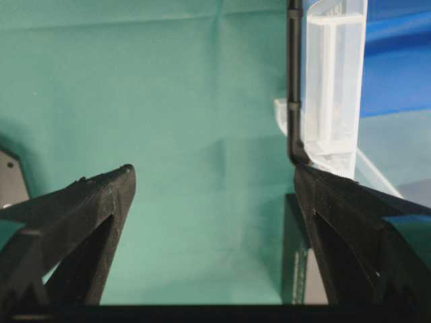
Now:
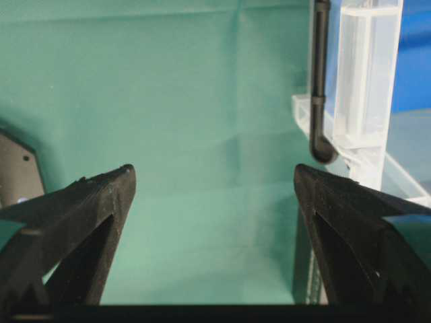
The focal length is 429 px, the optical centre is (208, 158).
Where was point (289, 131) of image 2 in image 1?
[272, 135]
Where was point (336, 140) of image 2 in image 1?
[307, 147]
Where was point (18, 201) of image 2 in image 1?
[5, 206]
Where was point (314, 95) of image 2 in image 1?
[290, 101]
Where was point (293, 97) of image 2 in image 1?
[275, 101]
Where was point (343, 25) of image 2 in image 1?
[310, 33]
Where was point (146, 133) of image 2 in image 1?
[130, 138]
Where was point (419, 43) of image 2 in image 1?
[400, 46]
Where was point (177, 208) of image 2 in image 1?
[163, 212]
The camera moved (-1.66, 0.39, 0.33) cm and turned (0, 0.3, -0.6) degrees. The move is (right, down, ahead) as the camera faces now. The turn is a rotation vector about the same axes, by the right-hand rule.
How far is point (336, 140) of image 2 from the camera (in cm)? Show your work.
Same point in image 1: (307, 147)
Lens distortion: small
Corrected for the turn = (307, 147) rotated by (0, -0.3, 0.6) degrees = (305, 148)
Shift in x = 305 − 336 = -31 px
Pixels from centre = 305 − 208 = 97 px
Depth = (focal length × move right − pixels from centre × move ahead) ÷ shift = (429 × (-1.66) − 97 × 0.33) ÷ (-31) = (-712.14 − 32.01) ÷ (-31) = -744.15 ÷ (-31) = 24.0 cm
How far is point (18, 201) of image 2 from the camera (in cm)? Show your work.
Same point in image 1: (5, 206)
Lens distortion: small
Corrected for the turn = (5, 206) rotated by (0, -0.3, 0.6) degrees = (2, 204)
Shift in x = 2 − 18 = -16 px
Pixels from centre = 2 − 208 = -206 px
Depth = (focal length × move right − pixels from centre × move ahead) ÷ shift = (429 × (-1.66) − (-206) × 0.33) ÷ (-16) = (-712.14 − (-67.98)) ÷ (-16) = -644.16 ÷ (-16) = 40.3 cm
